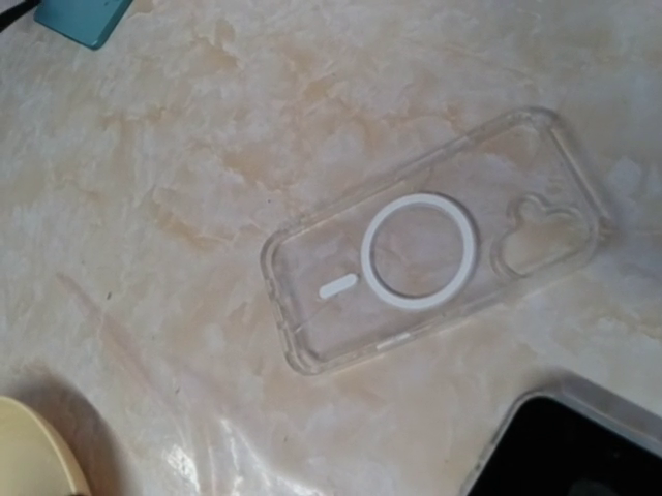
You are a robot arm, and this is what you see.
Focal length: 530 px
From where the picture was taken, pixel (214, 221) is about 0.301 m away.
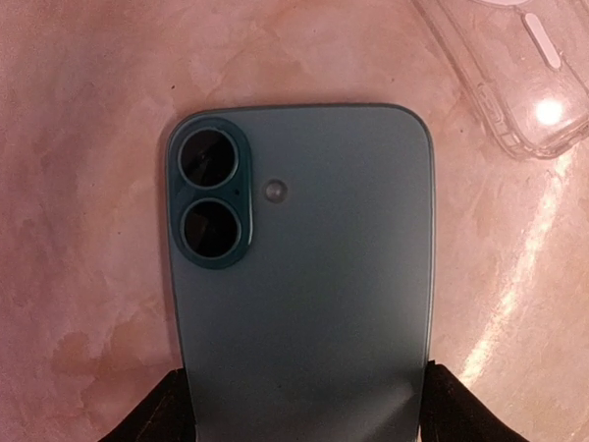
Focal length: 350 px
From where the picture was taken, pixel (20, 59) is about 0.094 m away.
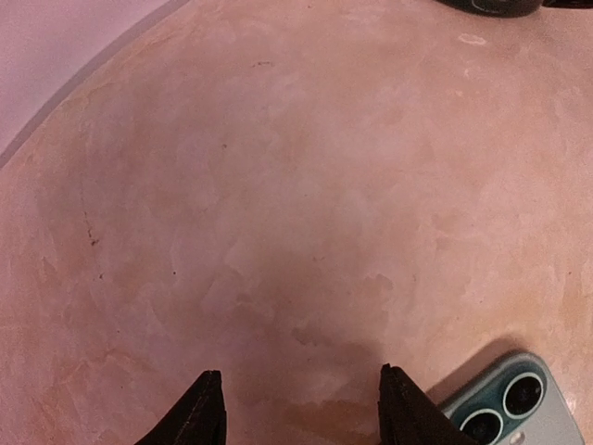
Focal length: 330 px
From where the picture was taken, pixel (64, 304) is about 0.123 m away.
